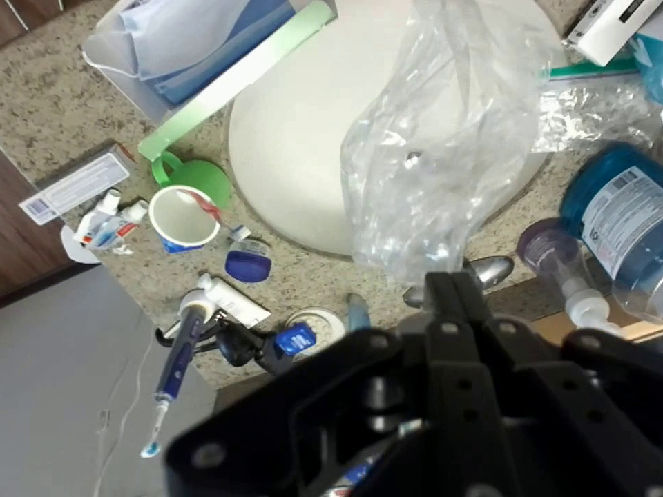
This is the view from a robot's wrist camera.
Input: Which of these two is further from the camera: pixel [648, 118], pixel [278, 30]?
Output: pixel [648, 118]
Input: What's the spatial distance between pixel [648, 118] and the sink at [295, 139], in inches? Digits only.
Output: 16.8
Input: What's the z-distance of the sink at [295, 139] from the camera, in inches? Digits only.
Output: 24.8
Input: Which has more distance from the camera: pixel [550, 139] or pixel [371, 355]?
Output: pixel [550, 139]
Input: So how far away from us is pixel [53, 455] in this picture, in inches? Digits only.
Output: 33.2
